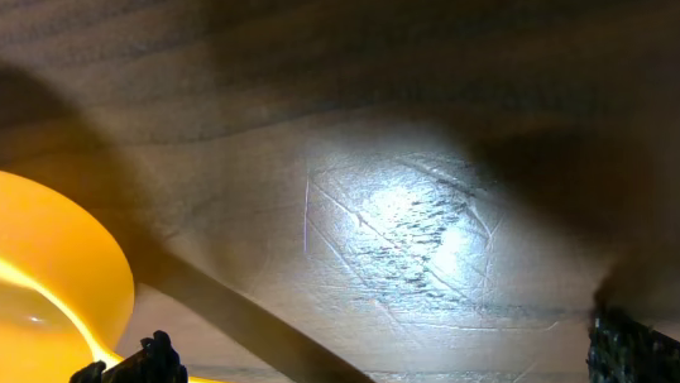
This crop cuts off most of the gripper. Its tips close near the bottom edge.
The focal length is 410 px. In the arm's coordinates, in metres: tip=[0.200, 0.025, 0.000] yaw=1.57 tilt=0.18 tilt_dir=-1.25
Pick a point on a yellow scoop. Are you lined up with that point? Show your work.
Yellow scoop: pixel (51, 272)
Going straight down, the gripper lands at: (381, 320)
Error right in the image ≈ -0.067 m
Error up in the image ≈ 0.024 m
Image right, in the arm's axes = (cos(yaw), sin(yaw)) = (cos(1.57), sin(1.57)) = (0.001, 1.000)
Image up, in the arm's axes = (-sin(yaw), cos(yaw)) = (-1.000, 0.001)
Move = error right * image right + error up * image up = -0.067 * (0.001, 1.000) + 0.024 * (-1.000, 0.001) = (-0.024, -0.067) m
Goal = tip + move = (0.200, 0.025) + (-0.024, -0.067) = (0.176, -0.042) m
Length of the move = sqrt((-0.024)^2 + (-0.067)^2) = 0.071 m
Lined up (within 0.02 m)? 0.071 >= 0.02, so no
